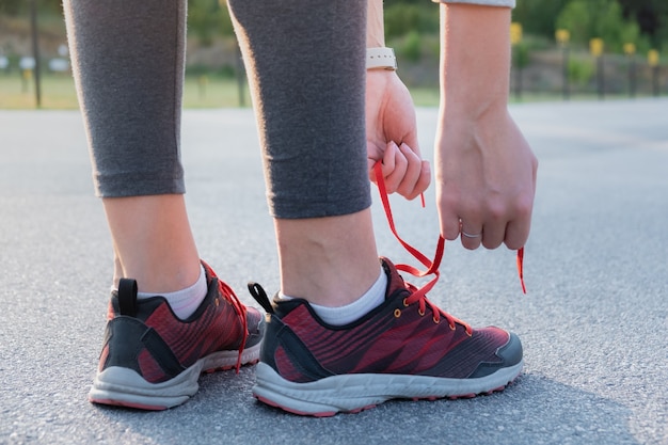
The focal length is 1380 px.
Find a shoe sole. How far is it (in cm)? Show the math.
Pixel: (368, 391)
Opposite edges: (253, 395), (515, 378)
Span in pixels = √((515 − 253)² + (395 − 378)²) = 263 px
True span ≈ 26.3 cm
Distance = focal length × true span ÷ span in pixels = 1380 × 26.3 ÷ 263 = 138.0 cm
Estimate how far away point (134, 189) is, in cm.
138.9
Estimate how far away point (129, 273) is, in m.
1.410
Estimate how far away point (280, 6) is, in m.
1.291
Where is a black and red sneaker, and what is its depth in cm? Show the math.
Pixel: (377, 354)
Opposite edges: (261, 356), (520, 352)
Span in pixels = √((520 − 261)² + (356 − 352)²) = 259 px
True span ≈ 26.2 cm
Distance = focal length × true span ÷ span in pixels = 1380 × 26.2 ÷ 259 = 139.6 cm
